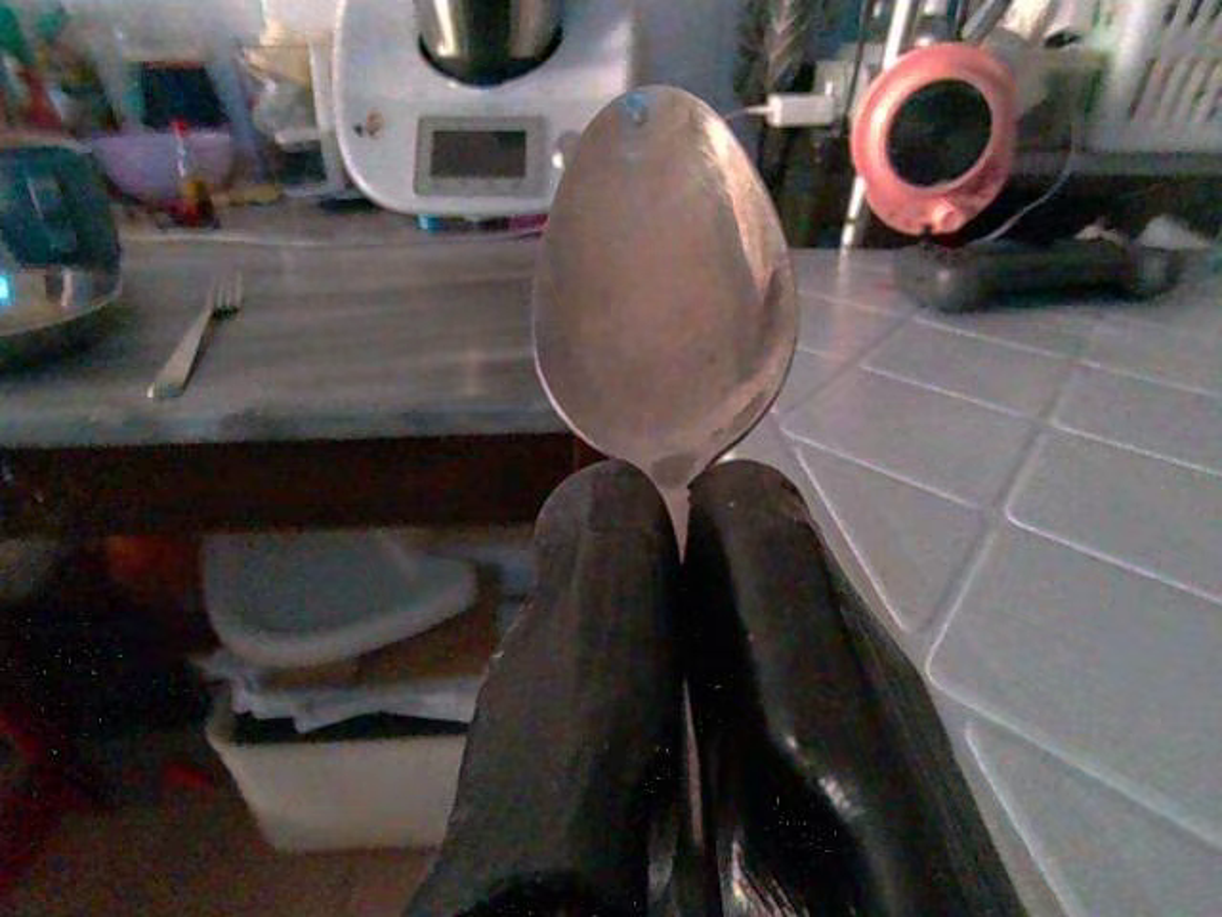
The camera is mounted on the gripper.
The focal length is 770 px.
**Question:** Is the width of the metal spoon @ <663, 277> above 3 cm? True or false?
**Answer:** True

